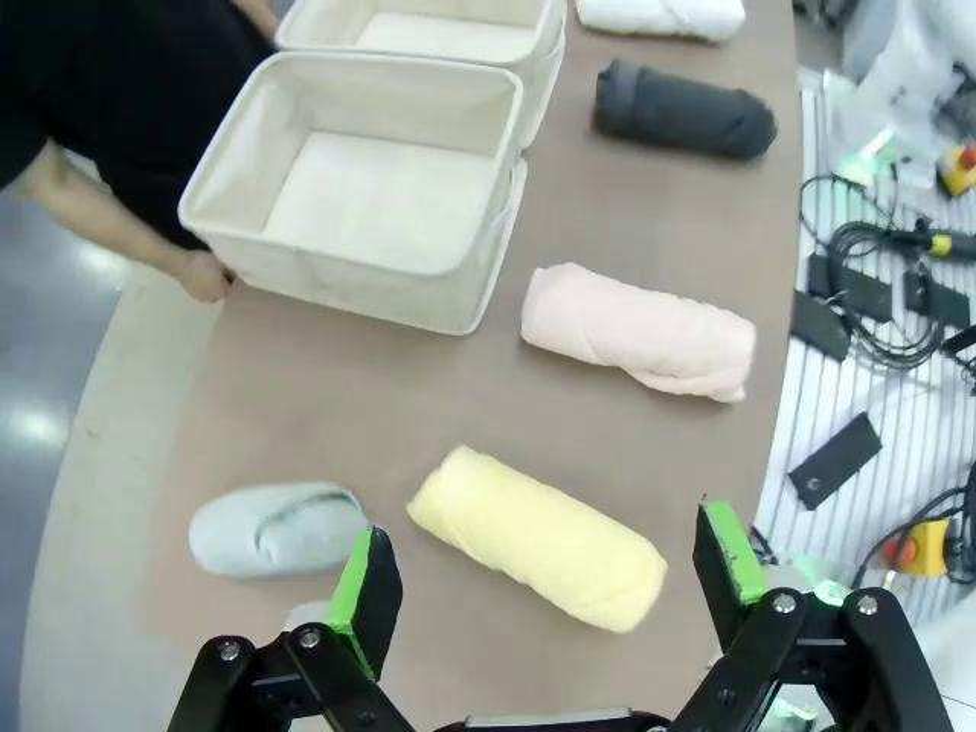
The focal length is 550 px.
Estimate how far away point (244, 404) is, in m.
0.534
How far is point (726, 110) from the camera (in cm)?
51.1
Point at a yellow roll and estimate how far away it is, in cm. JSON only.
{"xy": [595, 568], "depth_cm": 41.8}
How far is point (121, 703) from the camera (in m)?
1.227
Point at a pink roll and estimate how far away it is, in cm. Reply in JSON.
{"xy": [682, 346], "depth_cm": 45.6}
